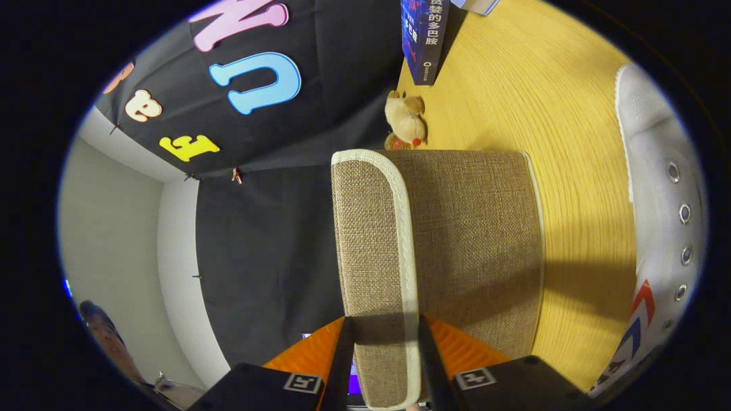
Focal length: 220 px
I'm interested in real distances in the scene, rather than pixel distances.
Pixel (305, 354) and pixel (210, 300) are 1754mm apart.
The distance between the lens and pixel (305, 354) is 82mm.
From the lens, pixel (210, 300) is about 1217mm away.
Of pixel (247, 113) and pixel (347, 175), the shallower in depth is pixel (347, 175).
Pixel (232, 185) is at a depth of 1315mm.
